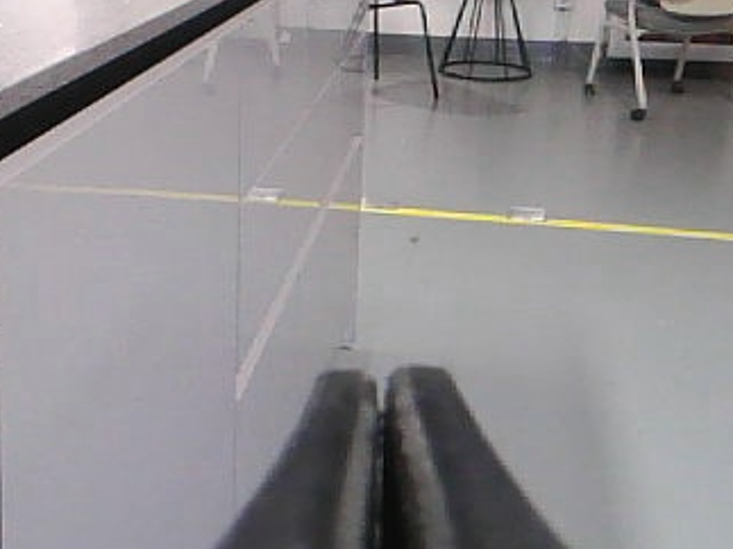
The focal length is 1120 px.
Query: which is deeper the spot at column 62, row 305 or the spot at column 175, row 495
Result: the spot at column 175, row 495
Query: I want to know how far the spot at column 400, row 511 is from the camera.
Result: 0.103 m
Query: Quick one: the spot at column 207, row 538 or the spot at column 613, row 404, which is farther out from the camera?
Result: the spot at column 613, row 404
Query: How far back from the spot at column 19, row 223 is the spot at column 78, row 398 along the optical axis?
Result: 0.119 m
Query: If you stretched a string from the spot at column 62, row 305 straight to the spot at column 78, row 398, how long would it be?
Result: 0.076 m
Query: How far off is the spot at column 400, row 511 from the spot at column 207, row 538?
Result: 1.129 m
